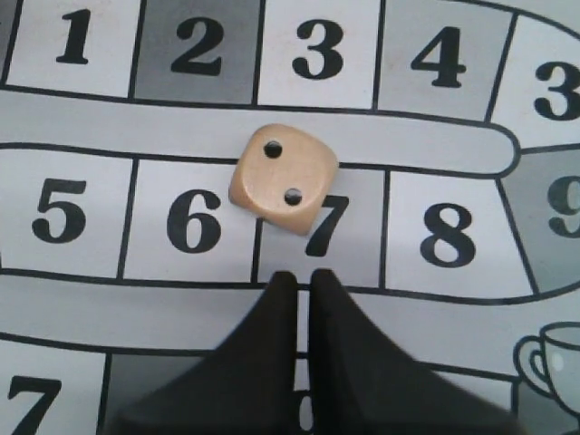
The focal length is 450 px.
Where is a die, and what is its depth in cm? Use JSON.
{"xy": [282, 186], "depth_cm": 13.4}
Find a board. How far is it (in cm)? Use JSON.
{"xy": [226, 113], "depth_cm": 16.7}
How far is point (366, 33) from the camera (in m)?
0.172
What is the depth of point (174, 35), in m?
0.171
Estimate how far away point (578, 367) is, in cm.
15.5
